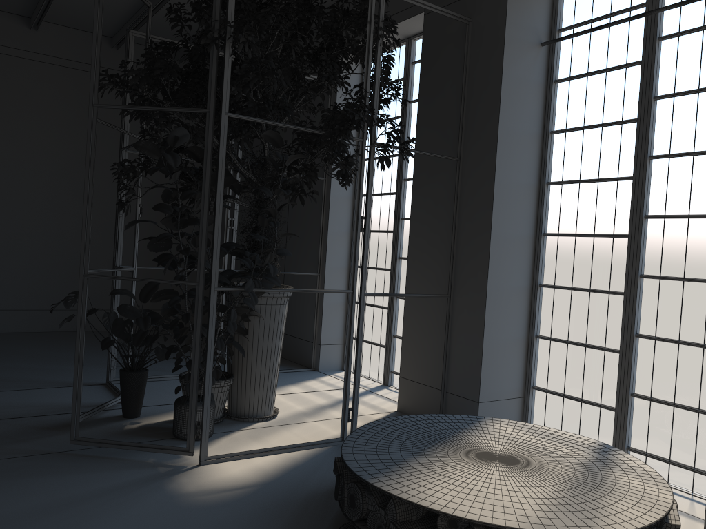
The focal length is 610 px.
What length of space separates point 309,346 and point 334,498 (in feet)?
12.6

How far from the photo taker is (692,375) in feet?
13.2

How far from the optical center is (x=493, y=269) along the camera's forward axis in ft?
15.8

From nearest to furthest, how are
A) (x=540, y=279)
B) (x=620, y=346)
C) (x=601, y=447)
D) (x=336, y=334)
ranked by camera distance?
1. (x=601, y=447)
2. (x=620, y=346)
3. (x=540, y=279)
4. (x=336, y=334)

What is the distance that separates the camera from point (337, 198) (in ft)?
23.5

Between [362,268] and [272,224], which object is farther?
[362,268]

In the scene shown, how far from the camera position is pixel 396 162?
669cm

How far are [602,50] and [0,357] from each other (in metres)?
6.71

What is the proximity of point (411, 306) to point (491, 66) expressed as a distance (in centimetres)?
213

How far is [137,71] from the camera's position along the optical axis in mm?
4217

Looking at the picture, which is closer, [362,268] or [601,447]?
[601,447]

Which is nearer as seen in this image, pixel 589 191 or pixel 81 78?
pixel 589 191

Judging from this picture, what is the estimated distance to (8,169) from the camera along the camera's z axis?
831 cm

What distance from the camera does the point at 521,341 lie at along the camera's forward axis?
504cm

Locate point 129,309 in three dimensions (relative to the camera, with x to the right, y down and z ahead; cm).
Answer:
(-146, 29, 399)

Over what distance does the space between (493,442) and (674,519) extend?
0.98m

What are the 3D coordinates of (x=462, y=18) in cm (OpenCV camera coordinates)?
(89, -201, 497)

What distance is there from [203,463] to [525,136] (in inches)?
135

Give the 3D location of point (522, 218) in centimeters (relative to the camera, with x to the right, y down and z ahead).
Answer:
(138, -38, 496)

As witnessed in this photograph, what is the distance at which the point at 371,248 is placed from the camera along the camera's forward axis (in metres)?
7.02

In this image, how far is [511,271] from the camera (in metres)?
4.92

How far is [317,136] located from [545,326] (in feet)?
7.84

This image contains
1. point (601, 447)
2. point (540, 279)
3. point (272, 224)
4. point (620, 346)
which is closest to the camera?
point (601, 447)
